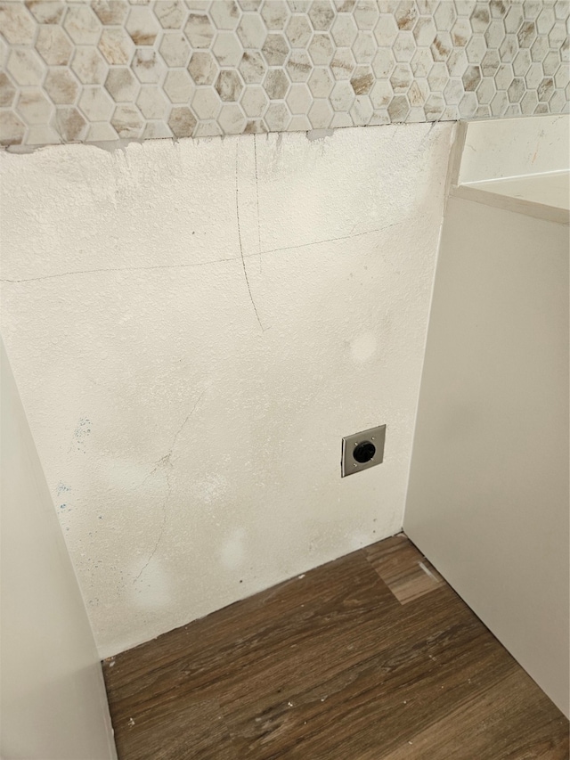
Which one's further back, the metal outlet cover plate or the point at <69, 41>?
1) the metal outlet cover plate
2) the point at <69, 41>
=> 1
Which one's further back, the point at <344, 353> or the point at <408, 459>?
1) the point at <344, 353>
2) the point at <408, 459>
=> 2
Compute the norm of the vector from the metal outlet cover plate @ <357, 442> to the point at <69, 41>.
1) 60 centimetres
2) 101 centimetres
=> 2
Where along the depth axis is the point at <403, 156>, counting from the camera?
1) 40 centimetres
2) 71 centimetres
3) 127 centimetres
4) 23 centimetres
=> 3
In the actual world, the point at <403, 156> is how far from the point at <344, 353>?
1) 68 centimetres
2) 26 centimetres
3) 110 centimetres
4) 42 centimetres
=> 4
